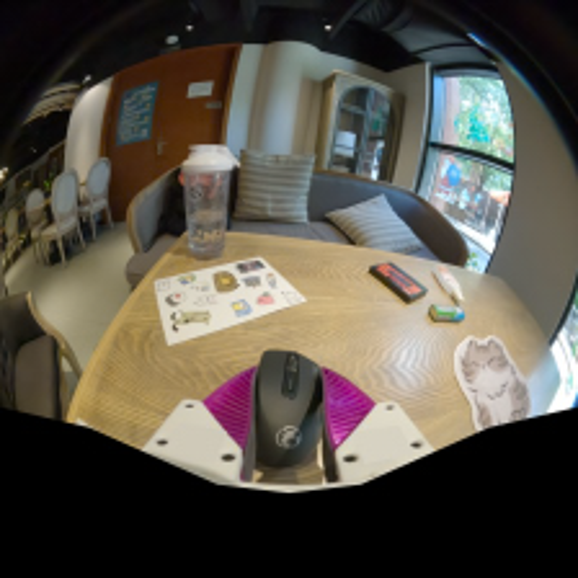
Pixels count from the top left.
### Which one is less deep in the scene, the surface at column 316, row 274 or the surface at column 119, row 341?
surface at column 119, row 341

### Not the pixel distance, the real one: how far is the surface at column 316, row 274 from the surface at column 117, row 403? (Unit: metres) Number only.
0.399

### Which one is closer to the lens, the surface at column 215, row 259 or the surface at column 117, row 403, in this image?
surface at column 117, row 403

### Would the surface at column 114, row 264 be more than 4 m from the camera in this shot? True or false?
False

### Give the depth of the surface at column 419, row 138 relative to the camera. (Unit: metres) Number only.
1.532

